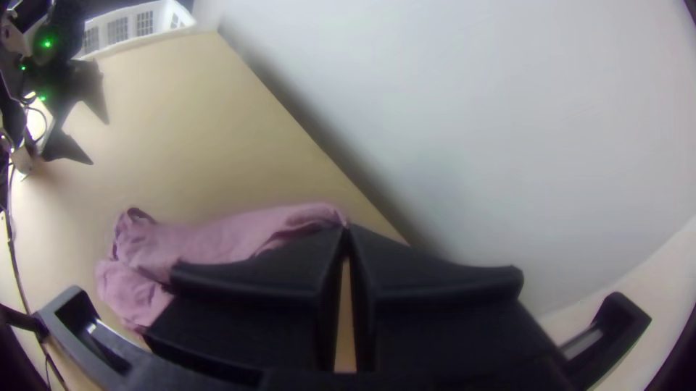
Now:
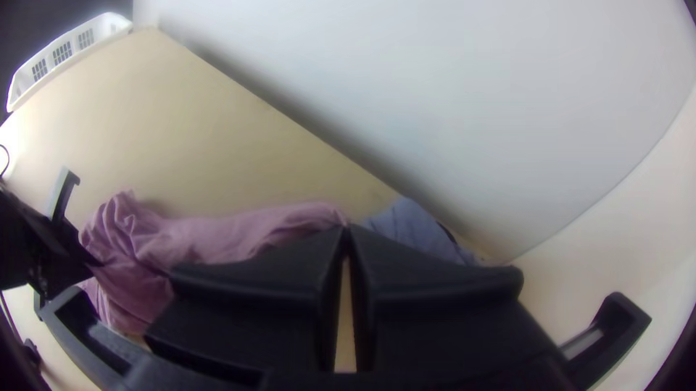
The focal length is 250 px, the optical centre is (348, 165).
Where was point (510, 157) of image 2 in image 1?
[525, 241]
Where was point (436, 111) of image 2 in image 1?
[472, 189]
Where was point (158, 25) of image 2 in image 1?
[218, 29]
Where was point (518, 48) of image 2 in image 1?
[558, 148]
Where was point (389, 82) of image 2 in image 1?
[437, 153]
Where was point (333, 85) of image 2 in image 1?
[384, 142]
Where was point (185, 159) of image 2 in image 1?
[240, 193]
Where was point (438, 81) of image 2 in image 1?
[480, 164]
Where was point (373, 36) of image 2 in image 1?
[433, 108]
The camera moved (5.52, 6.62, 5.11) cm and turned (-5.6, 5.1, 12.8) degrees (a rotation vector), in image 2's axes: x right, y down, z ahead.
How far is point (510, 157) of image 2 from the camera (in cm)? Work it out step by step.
Same point in image 1: (525, 241)
Lens distortion: too large to triangulate
Depth ≈ 53.2 cm
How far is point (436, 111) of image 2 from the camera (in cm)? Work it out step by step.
Same point in image 1: (472, 189)
Lens distortion: too large to triangulate
Depth ≈ 55.9 cm
